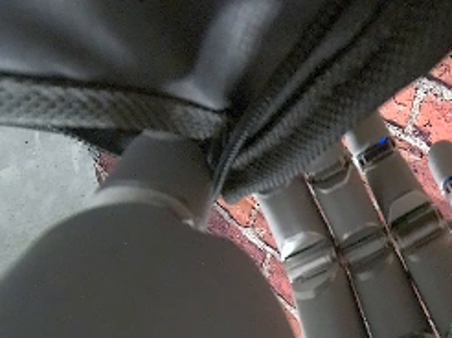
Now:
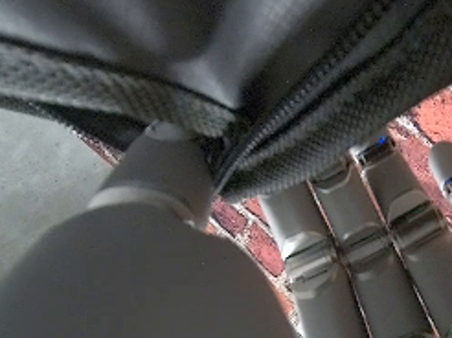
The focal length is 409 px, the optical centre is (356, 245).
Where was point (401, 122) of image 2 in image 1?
[413, 142]
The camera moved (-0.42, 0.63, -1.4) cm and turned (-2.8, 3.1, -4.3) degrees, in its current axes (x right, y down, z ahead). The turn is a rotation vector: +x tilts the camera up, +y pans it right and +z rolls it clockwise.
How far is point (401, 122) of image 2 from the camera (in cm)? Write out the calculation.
In image 1: (413, 142)
Lens distortion: small, but non-square pixels can throw off triangulation
Estimated depth ≈ 49.5 cm
